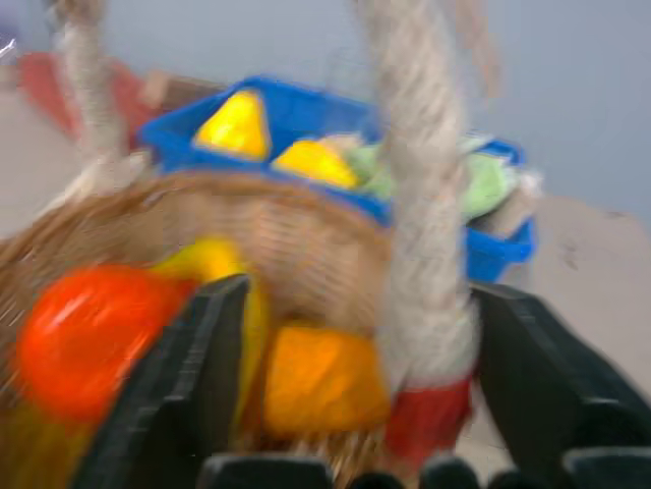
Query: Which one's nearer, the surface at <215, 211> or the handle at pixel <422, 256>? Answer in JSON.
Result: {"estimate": "handle at pixel <422, 256>"}
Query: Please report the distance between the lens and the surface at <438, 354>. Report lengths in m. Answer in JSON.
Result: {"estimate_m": 0.089}
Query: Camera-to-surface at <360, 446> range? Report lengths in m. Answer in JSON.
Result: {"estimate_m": 0.178}
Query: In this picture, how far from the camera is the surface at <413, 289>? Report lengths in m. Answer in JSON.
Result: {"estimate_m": 0.090}
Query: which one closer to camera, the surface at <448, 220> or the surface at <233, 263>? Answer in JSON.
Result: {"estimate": "surface at <448, 220>"}
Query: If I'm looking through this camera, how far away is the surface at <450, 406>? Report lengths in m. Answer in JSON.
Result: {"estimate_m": 0.090}
